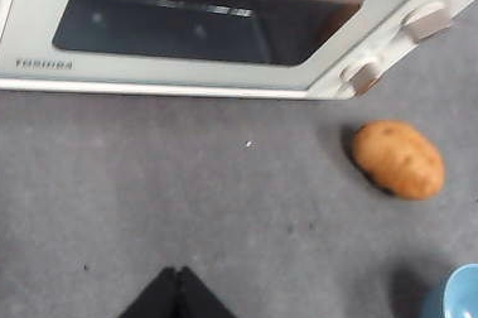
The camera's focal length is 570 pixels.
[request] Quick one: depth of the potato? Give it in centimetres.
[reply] About 55.2 cm.
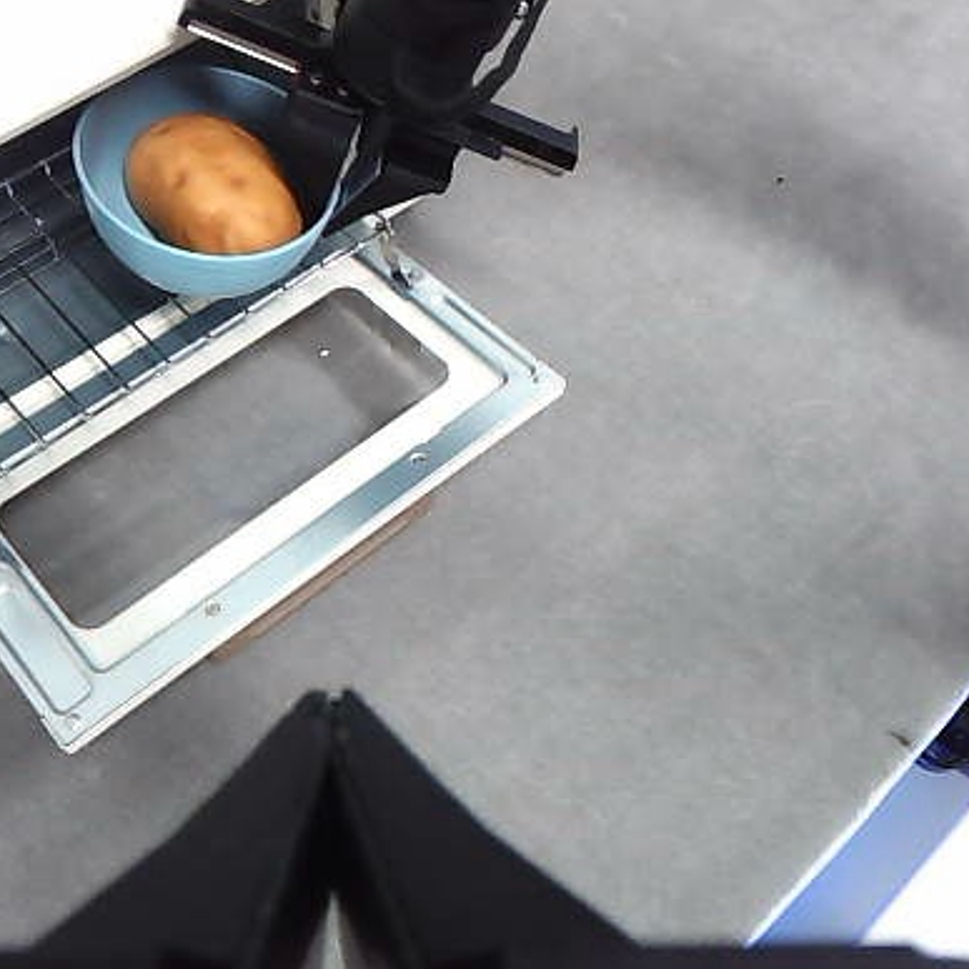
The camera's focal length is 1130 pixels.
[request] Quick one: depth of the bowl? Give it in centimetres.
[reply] About 53.8 cm.
